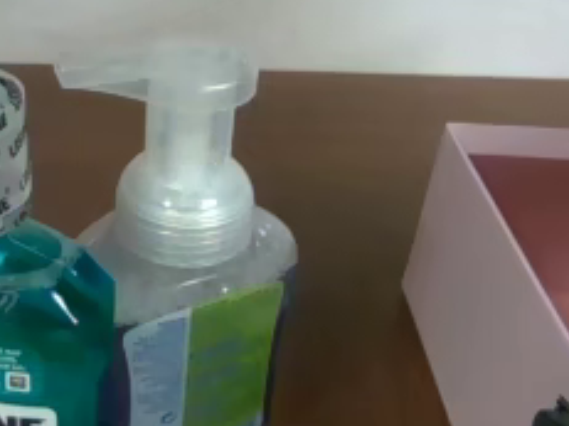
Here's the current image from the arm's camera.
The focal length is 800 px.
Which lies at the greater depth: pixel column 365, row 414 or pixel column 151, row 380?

Pixel column 365, row 414

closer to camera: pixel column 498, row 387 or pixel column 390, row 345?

Pixel column 498, row 387

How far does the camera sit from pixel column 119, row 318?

Approximately 22.9 cm

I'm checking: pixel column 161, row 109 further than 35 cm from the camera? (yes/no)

No

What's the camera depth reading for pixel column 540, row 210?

Approximately 39.3 cm

